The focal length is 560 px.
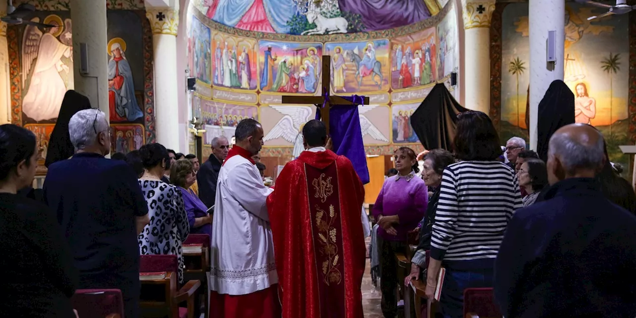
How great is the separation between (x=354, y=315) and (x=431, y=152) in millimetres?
1374

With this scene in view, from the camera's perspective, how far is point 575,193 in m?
1.81

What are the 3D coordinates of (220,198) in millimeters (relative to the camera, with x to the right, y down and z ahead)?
(-758, 311, 4359)

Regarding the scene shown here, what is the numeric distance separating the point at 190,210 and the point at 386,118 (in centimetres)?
1325

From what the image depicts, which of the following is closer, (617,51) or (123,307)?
(123,307)

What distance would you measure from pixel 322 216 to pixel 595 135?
267cm

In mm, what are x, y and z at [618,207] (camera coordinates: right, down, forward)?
(978, 159, 1824)

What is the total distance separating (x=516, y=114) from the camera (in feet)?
39.8

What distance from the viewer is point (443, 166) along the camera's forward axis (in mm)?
4059

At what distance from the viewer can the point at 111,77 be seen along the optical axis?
1206 centimetres

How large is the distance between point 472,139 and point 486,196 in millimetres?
307

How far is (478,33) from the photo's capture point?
39.8ft

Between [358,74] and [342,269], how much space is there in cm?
1440

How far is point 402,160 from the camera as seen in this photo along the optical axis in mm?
5211

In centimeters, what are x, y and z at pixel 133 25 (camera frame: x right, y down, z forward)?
(-406, -293, 1234)

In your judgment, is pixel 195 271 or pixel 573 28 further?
pixel 573 28

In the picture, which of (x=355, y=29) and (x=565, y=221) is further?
(x=355, y=29)

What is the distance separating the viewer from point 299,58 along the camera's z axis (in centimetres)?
1825

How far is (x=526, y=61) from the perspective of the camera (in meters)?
12.0

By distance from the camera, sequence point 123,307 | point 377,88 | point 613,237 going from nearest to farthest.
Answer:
point 613,237, point 123,307, point 377,88

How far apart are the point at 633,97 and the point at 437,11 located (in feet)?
19.1

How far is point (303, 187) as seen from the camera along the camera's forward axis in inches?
169

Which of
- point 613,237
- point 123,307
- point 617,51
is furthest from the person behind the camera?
point 617,51
